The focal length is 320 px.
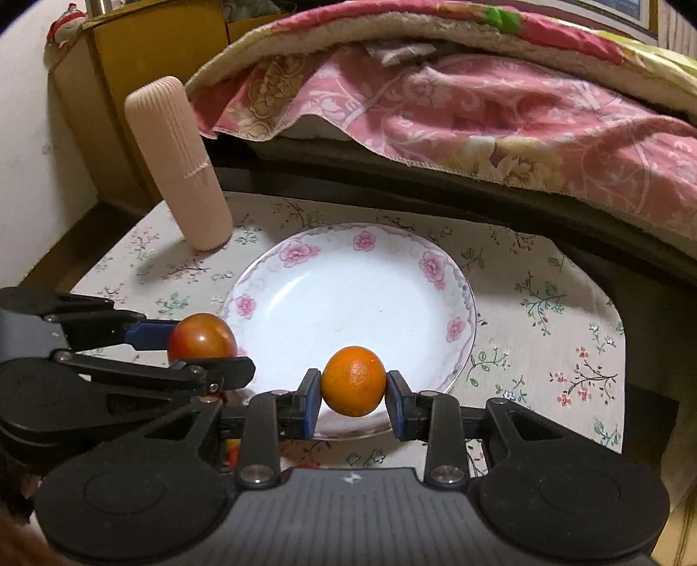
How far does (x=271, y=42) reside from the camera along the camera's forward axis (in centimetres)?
22.7

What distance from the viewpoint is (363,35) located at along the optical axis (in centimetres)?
20.0

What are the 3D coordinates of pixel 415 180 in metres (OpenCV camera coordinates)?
(0.056, -0.107, 0.271)

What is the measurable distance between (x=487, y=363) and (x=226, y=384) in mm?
172

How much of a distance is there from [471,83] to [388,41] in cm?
8.1

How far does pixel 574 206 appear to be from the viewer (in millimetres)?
212

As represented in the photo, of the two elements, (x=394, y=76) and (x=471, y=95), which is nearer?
(x=471, y=95)

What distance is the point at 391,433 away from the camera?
0.636 feet

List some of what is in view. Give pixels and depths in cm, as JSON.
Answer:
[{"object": "yellow wooden cabinet", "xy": [143, 65], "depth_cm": 44.3}, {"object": "pink floral quilt", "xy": [479, 108], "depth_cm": 19.4}, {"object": "small bench", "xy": [544, 348], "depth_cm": 21.2}, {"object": "bed", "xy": [435, 166], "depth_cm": 21.4}, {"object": "orange", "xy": [354, 381], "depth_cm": 12.9}]

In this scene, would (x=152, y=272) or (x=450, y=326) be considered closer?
(x=450, y=326)

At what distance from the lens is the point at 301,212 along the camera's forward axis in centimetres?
33.2

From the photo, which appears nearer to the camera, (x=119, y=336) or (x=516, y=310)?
(x=119, y=336)

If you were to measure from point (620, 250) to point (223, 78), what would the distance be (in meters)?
0.433

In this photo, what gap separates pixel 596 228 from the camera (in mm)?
209

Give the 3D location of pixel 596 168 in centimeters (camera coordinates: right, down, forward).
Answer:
(17.6, -9.6, 17.0)

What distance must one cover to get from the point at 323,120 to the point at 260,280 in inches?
6.13

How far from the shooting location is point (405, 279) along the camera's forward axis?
25.7cm

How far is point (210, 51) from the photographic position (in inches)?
22.12
